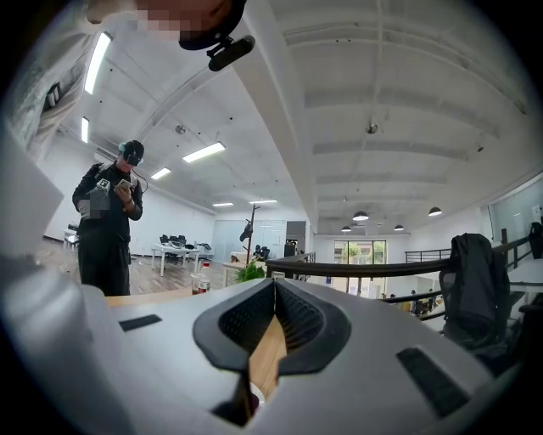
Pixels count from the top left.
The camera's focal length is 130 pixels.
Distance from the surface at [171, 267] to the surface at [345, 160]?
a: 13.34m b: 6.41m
b
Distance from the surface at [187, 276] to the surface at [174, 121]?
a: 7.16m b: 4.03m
b
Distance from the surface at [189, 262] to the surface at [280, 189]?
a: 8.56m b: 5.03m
b
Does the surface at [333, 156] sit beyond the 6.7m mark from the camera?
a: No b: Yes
a
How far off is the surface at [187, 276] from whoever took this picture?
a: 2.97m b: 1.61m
a
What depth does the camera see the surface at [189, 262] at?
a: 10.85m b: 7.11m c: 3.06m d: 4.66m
d
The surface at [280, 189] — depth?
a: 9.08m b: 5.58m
b
